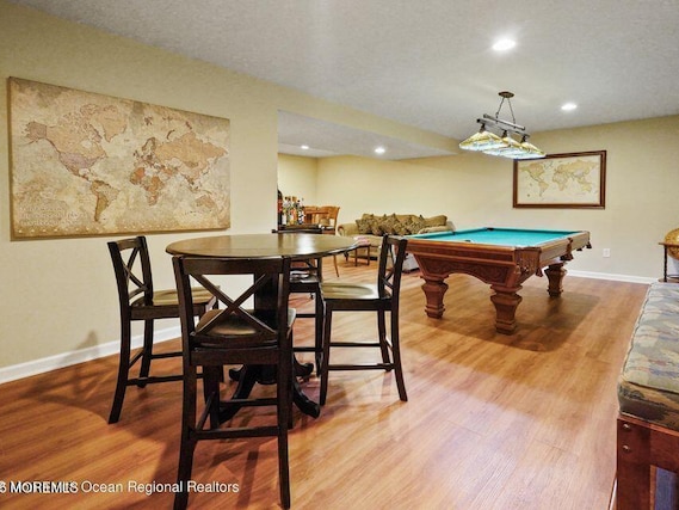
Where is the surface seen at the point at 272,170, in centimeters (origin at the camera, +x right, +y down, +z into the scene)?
(-67, -85, 385)

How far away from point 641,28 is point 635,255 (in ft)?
13.4

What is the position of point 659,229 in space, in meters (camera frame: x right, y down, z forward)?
(4.56, -0.36, 5.42)

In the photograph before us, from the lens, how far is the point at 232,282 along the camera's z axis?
3.61 meters

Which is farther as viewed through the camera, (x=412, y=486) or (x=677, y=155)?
(x=677, y=155)

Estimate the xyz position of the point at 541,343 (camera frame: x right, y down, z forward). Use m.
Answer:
(1.63, 0.71, 3.08)

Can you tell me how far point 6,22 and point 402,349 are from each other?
11.0ft

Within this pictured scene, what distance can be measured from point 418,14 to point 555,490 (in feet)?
8.80

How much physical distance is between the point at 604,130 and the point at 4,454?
23.9 ft

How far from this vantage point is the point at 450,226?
7.16 m

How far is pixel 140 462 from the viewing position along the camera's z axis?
163cm

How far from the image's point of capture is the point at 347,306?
2078 mm

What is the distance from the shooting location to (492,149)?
4.06 m

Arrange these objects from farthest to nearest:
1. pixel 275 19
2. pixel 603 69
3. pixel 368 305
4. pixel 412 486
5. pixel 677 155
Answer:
pixel 677 155 > pixel 603 69 > pixel 275 19 > pixel 368 305 > pixel 412 486

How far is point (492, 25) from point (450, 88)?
1.43m

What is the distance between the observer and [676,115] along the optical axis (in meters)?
5.15

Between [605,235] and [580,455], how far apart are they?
5267 millimetres

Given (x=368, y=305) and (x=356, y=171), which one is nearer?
(x=368, y=305)

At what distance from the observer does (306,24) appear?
2657mm

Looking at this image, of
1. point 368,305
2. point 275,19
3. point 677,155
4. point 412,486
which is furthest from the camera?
point 677,155

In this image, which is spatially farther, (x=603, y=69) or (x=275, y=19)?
(x=603, y=69)

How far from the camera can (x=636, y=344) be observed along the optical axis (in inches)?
57.9

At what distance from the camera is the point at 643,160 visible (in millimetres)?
5448
